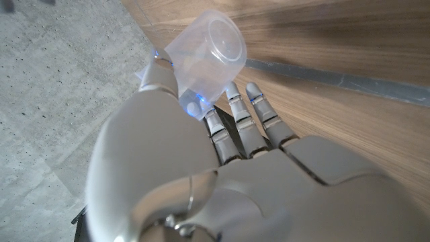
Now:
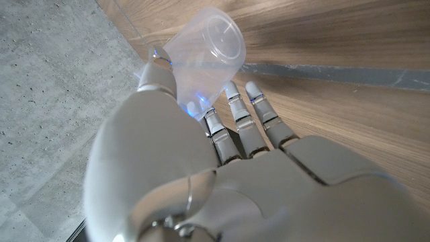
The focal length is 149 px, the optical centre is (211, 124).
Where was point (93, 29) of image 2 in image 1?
[109, 15]
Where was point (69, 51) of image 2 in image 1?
[88, 36]
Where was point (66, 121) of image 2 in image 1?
[87, 100]
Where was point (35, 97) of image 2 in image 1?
[61, 78]
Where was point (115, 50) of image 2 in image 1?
[128, 35]
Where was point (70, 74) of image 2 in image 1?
[90, 57]
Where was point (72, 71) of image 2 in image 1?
[92, 55]
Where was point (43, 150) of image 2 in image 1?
[69, 124]
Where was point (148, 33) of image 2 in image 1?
[157, 22]
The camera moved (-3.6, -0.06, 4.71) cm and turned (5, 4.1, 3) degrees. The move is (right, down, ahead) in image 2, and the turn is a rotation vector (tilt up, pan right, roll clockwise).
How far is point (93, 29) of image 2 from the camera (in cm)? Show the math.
In image 1: (109, 15)
Lens distortion: small, but non-square pixels can throw off triangulation
Estimated depth ≈ 59.8 cm
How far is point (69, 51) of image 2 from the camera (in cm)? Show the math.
In image 1: (88, 36)
Lens distortion: small, but non-square pixels can throw off triangulation
Estimated depth ≈ 57.4 cm
